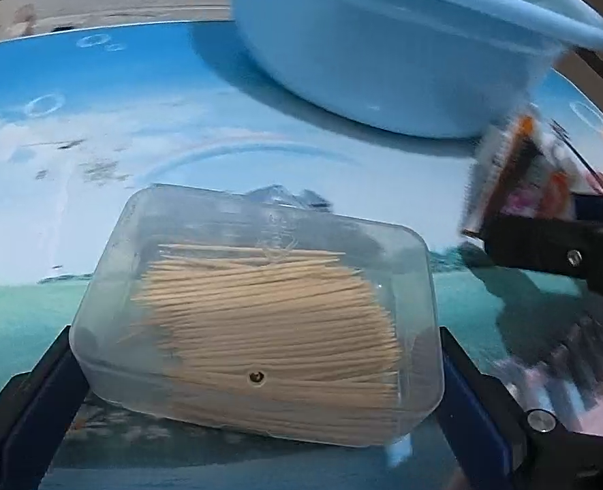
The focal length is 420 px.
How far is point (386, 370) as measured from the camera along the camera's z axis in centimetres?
9.5

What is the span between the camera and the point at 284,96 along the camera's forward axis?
0.22 meters

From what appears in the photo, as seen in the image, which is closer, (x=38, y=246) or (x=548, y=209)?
(x=38, y=246)

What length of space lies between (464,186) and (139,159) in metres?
0.15

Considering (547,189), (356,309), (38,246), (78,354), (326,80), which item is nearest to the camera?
(78,354)

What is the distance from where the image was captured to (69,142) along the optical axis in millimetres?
168

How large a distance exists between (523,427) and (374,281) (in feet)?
0.18

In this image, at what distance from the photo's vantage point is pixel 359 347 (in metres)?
0.10

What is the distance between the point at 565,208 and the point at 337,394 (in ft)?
0.44

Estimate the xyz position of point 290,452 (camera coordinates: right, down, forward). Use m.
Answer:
(-0.002, 0.059, 0.108)

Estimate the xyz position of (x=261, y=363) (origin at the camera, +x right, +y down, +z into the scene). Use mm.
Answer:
(-9, 27, 93)

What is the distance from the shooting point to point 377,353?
3.84 inches

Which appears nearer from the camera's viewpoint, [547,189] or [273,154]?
[547,189]

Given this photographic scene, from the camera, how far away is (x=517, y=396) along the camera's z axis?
129mm

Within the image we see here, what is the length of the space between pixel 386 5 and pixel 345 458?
0.15 meters

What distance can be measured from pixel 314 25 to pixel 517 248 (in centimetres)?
11.9

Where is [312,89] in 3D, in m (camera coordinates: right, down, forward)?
(0.006, -0.074, 0.191)

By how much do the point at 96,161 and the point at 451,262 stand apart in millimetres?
156

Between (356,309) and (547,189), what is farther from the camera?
(547,189)

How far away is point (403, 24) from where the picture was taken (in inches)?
5.51

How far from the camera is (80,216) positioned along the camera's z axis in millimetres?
144

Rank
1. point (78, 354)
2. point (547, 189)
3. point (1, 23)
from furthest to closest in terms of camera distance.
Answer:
1. point (1, 23)
2. point (547, 189)
3. point (78, 354)

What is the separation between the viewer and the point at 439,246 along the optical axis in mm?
167
